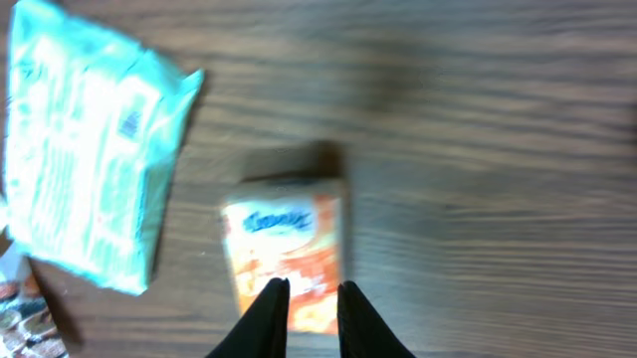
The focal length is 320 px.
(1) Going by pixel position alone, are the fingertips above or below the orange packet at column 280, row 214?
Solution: below
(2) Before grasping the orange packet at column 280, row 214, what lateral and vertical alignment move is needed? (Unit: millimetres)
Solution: left: 15 millimeters, then up: 3 millimeters
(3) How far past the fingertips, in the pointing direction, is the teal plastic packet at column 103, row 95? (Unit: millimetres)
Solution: approximately 63 millimeters
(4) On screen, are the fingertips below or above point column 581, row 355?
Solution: above
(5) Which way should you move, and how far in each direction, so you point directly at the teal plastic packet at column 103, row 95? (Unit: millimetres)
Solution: left: 89 millimeters, then up: 47 millimeters
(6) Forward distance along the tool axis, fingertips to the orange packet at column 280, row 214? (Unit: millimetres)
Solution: approximately 41 millimeters
